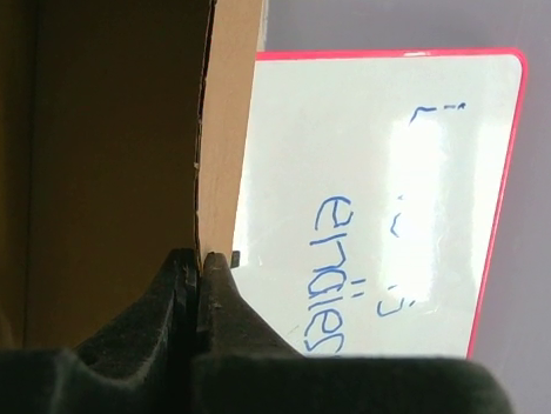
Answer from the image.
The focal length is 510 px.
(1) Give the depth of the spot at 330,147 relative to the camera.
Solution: About 412 mm
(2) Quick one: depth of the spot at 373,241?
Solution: About 466 mm
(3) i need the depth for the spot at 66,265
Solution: About 185 mm
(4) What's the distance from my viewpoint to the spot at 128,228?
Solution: About 173 mm
